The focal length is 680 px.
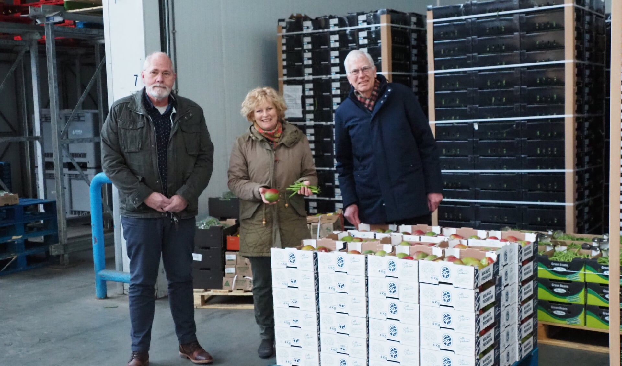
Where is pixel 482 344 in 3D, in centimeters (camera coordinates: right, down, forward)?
(84, 79, 330)

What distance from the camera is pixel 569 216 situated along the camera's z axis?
6395mm

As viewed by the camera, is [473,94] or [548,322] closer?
[548,322]

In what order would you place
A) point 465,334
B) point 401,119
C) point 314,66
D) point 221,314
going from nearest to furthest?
1. point 465,334
2. point 401,119
3. point 221,314
4. point 314,66

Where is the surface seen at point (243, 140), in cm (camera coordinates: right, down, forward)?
(-47, -30, 469)

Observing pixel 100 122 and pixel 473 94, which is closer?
pixel 473 94

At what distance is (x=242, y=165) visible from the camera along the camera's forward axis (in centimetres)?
467

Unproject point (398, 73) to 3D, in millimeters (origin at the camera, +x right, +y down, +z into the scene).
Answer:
(973, -1226, 7535)

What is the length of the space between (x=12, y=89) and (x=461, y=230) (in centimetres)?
1143

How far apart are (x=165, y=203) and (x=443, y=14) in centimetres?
383

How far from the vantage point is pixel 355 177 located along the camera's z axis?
15.6ft

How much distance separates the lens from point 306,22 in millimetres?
7812

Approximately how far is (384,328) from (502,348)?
0.71m

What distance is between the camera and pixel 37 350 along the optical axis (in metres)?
5.32

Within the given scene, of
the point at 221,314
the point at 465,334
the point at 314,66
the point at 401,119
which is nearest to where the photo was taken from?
the point at 465,334

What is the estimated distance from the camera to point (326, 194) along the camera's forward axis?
8.01m

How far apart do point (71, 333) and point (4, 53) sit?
30.0ft

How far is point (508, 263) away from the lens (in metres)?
3.67

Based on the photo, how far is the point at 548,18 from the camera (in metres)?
6.34

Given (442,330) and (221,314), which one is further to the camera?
(221,314)

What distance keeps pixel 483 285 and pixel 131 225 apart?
94.0 inches

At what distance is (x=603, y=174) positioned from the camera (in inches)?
284

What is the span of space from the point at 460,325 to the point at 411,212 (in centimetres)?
146
